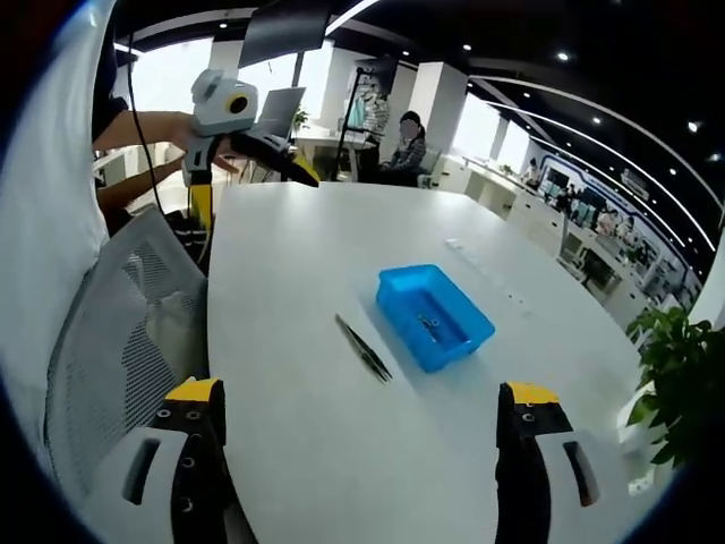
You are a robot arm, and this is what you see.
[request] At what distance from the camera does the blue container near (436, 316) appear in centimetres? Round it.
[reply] 38 cm
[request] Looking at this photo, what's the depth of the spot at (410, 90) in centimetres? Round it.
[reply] 346 cm
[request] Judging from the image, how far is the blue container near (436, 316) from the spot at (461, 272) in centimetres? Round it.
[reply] 19 cm
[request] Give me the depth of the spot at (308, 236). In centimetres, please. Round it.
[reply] 50 cm
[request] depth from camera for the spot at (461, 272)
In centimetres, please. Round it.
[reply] 52 cm
